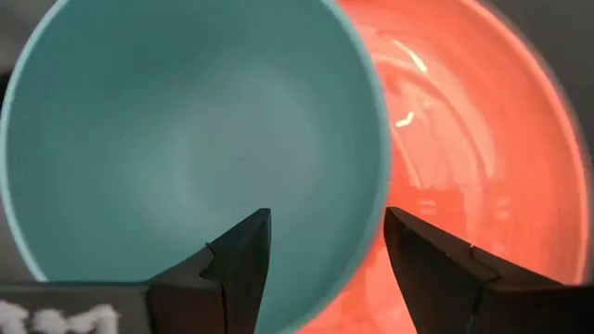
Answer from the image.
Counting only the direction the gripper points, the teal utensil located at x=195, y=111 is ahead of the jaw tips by 8 cm.
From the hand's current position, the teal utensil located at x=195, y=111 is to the left.
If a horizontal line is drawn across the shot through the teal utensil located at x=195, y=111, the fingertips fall below it.
